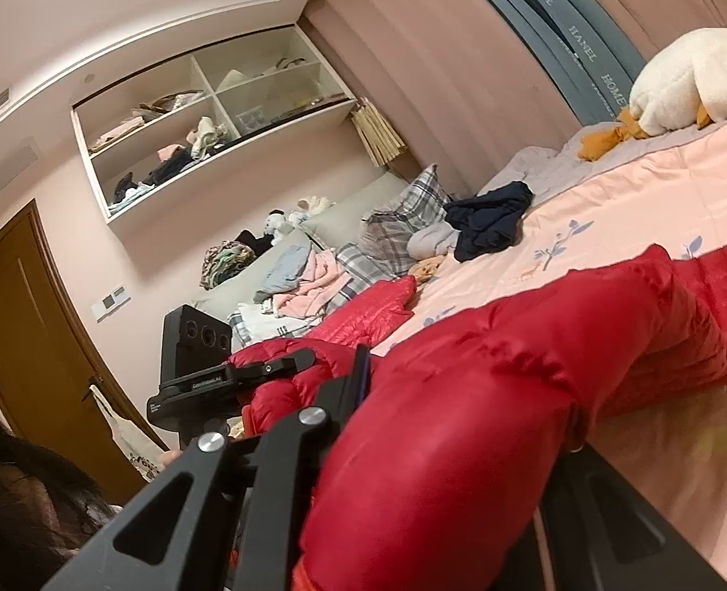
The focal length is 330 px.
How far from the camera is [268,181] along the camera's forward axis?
1769 millimetres

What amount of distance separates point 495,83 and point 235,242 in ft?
4.883

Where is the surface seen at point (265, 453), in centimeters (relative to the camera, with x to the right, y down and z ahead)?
(-2.3, 3.7, 6.9)

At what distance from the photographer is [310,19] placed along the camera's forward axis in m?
1.675

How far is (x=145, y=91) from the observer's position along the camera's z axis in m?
1.367

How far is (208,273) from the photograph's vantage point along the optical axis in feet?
4.829

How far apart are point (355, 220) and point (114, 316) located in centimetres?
141.7

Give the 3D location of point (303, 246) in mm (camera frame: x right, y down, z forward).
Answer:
(-249, -198, 1345)

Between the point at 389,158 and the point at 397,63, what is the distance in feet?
1.954

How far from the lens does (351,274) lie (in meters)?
1.254

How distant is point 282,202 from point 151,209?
0.749 m

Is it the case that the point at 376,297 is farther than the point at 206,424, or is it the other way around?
the point at 376,297

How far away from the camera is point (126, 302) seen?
1426 mm

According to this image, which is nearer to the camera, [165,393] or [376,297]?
[165,393]

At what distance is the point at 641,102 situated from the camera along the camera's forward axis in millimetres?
535

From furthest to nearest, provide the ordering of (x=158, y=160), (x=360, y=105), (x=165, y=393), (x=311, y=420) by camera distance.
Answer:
(x=360, y=105)
(x=158, y=160)
(x=165, y=393)
(x=311, y=420)

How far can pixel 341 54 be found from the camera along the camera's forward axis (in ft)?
5.688

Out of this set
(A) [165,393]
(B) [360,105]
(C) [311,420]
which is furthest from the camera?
(B) [360,105]

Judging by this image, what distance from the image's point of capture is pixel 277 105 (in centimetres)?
169.4

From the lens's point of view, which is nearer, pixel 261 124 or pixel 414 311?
pixel 414 311

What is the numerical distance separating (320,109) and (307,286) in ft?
3.741

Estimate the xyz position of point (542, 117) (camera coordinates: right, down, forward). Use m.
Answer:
(0.828, -0.827, 1.222)

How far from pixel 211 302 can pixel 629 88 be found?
80.12 inches
